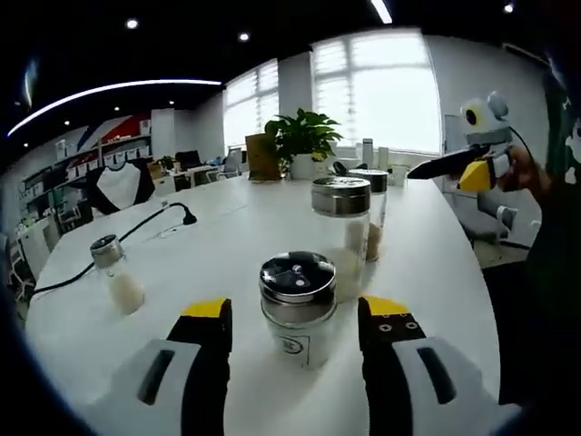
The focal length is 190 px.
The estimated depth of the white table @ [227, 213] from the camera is 477 millimetres.
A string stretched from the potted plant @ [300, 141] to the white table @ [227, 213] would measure 551 millimetres.
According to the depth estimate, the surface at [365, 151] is 1029 millimetres from the camera.
